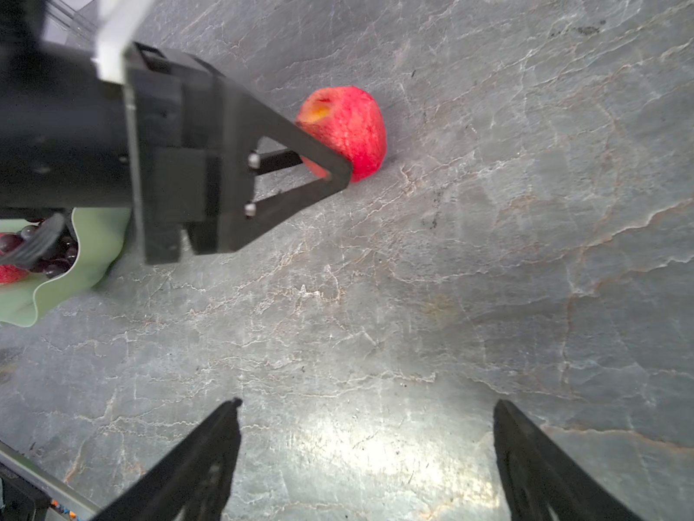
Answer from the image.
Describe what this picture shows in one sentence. A black robotic gripper reaches towards a red apple-like fruit on a grey, marble-patterned surface, with a pale green bowl of fruit at the left edge.
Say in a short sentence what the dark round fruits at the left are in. The dark round fruits are in a pale green wavy-edged bowl.
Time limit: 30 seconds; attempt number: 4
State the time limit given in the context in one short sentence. The time limit is 30 seconds.
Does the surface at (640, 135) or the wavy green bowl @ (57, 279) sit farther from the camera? the wavy green bowl @ (57, 279)
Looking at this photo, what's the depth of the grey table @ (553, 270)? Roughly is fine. 6in
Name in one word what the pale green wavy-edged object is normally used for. Holding
